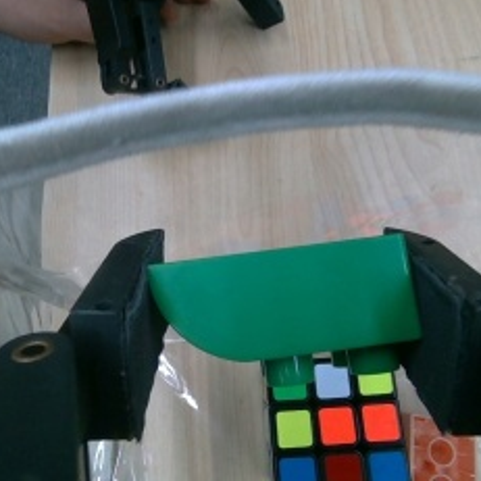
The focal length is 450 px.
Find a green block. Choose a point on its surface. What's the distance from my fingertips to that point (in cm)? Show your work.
Where the fingertips would meet: at (269, 266), depth ≈ 11.2 cm
Green block: at (284, 298), depth ≈ 8.3 cm
Ahead = object depth − fingertip depth = 8.3 − 11.2 = -2.9 cm
Right of the fingertips ≈ 0.0 cm
Down from the fingertips ≈ 0.4 cm
Straight-line distance = √(ahead² + right² + down²) = √((-2.9)² + 0.0² + 0.4²) = 2.9 cm
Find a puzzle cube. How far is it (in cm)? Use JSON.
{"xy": [334, 423], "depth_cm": 18.8}
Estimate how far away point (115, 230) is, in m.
0.28
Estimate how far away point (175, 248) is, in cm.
27.3
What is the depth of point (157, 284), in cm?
8.4
